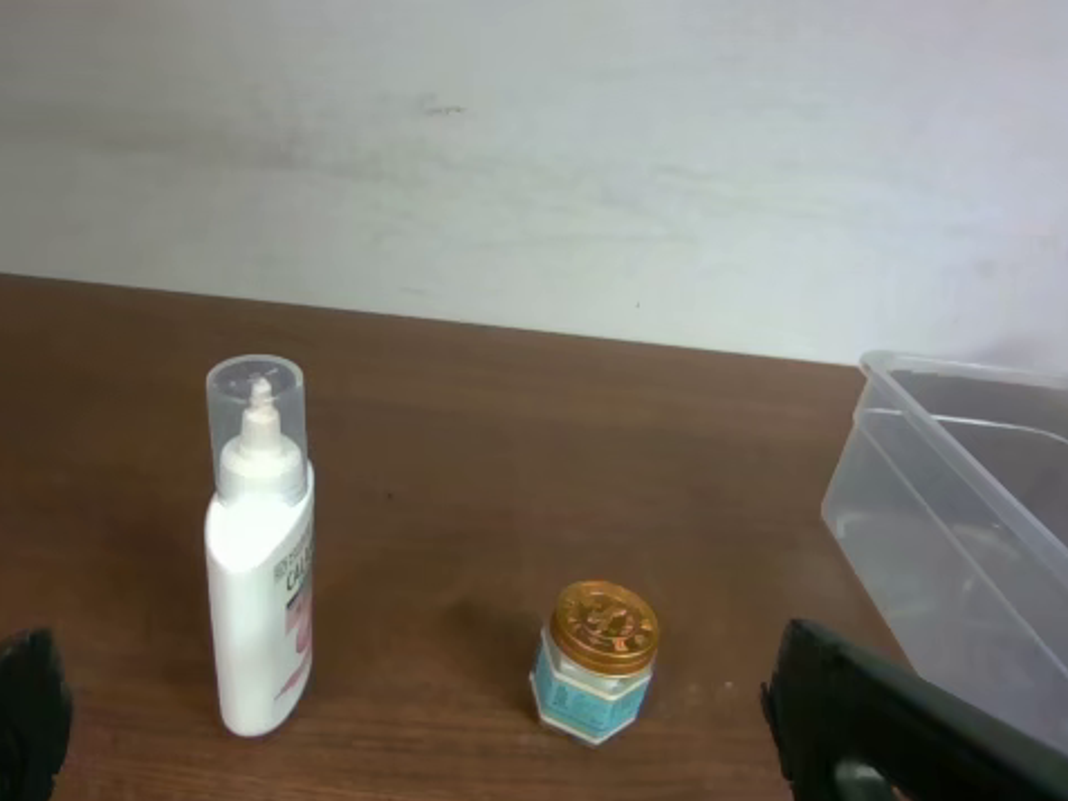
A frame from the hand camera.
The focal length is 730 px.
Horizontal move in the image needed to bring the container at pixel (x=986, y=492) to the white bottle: left.
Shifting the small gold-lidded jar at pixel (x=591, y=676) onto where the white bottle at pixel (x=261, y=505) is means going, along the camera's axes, 0.11 metres to the left, 0.07 metres up and 0.04 metres back.
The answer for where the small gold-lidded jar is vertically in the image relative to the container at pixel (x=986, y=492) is down.
